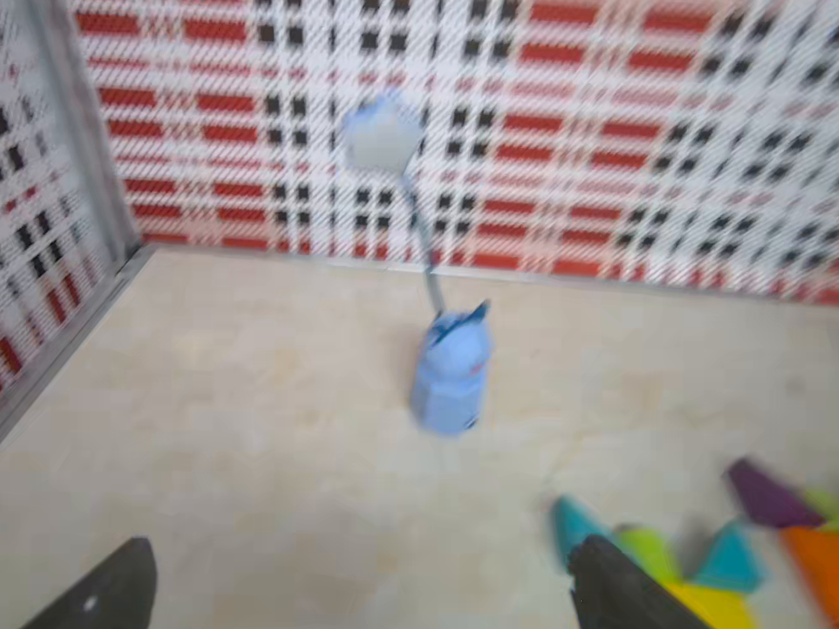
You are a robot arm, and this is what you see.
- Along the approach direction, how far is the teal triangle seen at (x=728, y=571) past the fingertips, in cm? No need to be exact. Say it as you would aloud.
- Eleven centimetres
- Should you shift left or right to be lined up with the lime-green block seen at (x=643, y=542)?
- Right
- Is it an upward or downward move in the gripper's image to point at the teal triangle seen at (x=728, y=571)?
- Down
